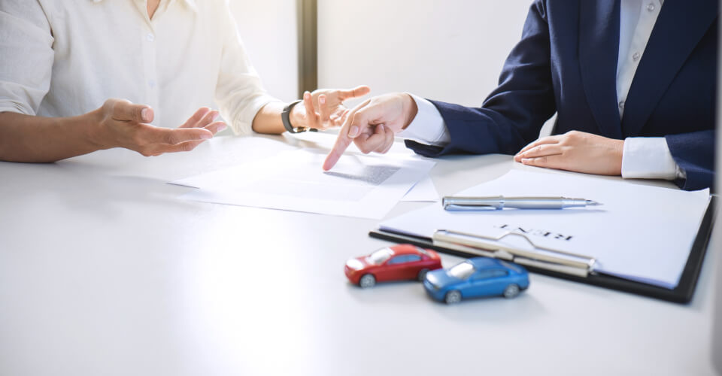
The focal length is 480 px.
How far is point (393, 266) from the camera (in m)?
0.392
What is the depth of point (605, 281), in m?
0.392
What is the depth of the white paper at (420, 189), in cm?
69.5
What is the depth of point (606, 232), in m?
0.502
